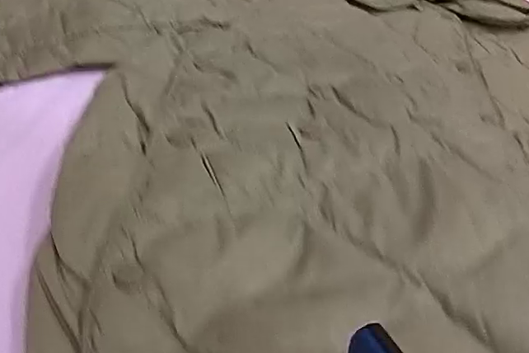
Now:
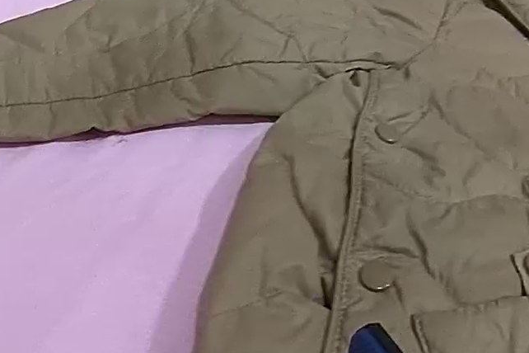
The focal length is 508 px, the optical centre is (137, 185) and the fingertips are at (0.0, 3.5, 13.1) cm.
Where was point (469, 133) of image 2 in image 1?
[270, 61]
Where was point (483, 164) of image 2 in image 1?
[277, 78]
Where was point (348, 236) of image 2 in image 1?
[160, 118]
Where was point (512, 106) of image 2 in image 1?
[317, 45]
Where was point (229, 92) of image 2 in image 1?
[89, 49]
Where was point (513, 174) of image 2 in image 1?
[303, 83]
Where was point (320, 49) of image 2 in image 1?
[159, 17]
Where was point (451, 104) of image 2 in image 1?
[262, 45]
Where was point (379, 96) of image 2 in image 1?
[198, 41]
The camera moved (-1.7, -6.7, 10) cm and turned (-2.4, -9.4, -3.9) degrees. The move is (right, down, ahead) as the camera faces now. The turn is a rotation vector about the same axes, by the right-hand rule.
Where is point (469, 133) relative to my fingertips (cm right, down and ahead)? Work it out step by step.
Same point in image 1: (270, 61)
Lens distortion: too large to triangulate
Estimated depth ≈ 22.1 cm
Right of the camera ≈ 17.2 cm
Down from the camera ≈ -2.7 cm
Offset = (right, down, depth) - fingertips = (17.2, -2.7, 22.1) - (0.0, 3.5, 13.1) = (17.2, -6.2, 9.0) cm
Between the fingers? no
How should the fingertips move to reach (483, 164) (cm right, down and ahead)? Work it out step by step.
Same point in image 1: (277, 78)
Lens distortion: large, but it mostly cancels out here
Corrected for the turn = (277, 78) rotated by (2.4, 9.4, 3.9) degrees = (382, 61)
Parallax in y = 61 - 164 = -103 px
Pixels from centre = 61 - 185 = -124 px
Depth = (focal length * move down - pixels from centre * move ahead) / parallax = (508 * (-6.7) - (-124) * 10) / (-103) = (-3403.6 - (-1240)) / (-103) = -2163.6 / (-103) = 21.0 cm
Right of the camera ≈ 17.2 cm
Down from the camera ≈ -1.0 cm
Offset = (right, down, depth) - fingertips = (17.2, -1.0, 21.0) - (0.0, 3.5, 13.1) = (17.2, -4.5, 7.9) cm
Between the fingers? no
